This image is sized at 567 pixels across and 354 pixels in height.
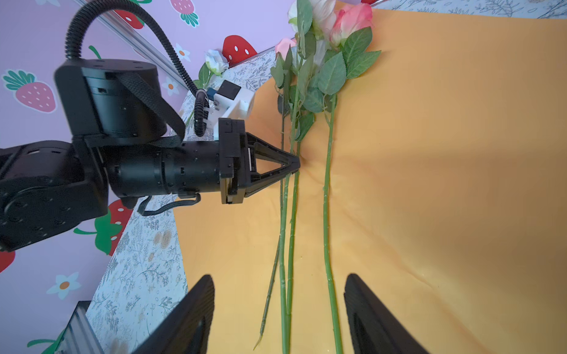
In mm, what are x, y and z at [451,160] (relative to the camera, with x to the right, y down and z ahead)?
(175, -17, 216)

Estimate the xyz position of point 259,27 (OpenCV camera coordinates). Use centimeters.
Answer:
(-6.2, -35.7, 51.0)

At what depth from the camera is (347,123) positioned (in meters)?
0.30

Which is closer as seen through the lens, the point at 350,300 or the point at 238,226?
the point at 350,300

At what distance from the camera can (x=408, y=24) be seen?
0.31 m

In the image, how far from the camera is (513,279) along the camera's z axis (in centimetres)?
16.5

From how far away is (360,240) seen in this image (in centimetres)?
23.6

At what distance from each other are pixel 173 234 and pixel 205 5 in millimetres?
526

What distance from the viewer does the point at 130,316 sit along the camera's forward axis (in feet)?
1.39

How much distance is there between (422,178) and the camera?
22.4cm

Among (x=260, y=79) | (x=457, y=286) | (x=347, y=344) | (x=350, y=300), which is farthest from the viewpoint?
(x=260, y=79)

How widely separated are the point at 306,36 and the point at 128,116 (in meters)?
0.26

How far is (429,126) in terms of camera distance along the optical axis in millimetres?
239

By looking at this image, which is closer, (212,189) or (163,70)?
(212,189)

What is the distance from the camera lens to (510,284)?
166 mm

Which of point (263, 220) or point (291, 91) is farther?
point (291, 91)

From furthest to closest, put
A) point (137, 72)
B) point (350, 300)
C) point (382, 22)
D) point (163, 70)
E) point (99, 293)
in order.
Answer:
point (163, 70), point (99, 293), point (382, 22), point (137, 72), point (350, 300)

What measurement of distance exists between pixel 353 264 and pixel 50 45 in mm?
839

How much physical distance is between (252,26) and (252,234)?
1.593 feet

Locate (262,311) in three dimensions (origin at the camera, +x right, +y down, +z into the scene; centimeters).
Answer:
(-2.7, 16.3, 26.9)

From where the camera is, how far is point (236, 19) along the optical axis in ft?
1.66

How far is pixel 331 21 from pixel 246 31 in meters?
0.31

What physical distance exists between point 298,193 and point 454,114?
205 mm
